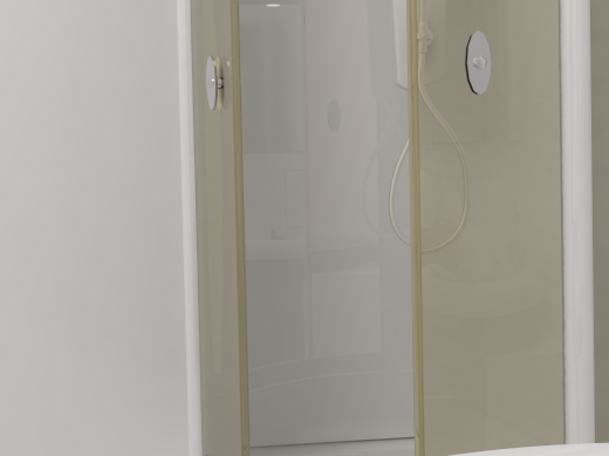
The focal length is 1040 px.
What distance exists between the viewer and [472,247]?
1790mm

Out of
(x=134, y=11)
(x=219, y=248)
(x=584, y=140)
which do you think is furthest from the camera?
(x=134, y=11)

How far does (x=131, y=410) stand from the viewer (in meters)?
2.63

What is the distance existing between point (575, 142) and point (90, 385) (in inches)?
55.9

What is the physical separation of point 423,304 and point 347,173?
34.3 inches

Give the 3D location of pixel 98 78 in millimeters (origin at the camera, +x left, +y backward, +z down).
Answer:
(506, -2579, -369)

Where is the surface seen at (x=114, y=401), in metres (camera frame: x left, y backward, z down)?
(0.48, -2.63, 0.43)

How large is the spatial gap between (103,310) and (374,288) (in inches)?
26.8

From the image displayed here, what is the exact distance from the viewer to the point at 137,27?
8.47 ft

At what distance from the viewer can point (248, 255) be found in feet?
8.60

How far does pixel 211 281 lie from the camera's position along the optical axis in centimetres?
216

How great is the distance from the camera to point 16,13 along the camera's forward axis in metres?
2.55

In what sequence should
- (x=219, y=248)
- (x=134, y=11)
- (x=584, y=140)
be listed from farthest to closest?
(x=134, y=11) > (x=219, y=248) > (x=584, y=140)

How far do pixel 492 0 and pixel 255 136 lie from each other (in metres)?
0.96

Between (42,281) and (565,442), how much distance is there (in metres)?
1.37

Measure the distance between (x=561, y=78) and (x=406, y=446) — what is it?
1.20 metres

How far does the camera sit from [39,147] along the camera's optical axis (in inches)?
101

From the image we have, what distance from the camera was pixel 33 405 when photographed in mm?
2605

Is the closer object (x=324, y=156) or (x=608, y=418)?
(x=608, y=418)

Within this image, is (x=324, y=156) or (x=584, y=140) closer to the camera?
(x=584, y=140)

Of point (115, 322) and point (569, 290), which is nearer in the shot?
point (569, 290)

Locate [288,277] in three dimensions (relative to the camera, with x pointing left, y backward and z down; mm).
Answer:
(39, -2636, 126)

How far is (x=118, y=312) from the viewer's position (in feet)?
8.59
